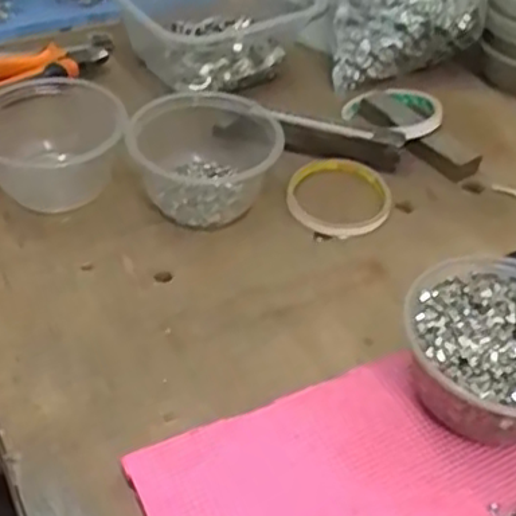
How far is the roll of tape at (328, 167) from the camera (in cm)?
62.3
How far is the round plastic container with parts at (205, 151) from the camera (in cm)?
62.0
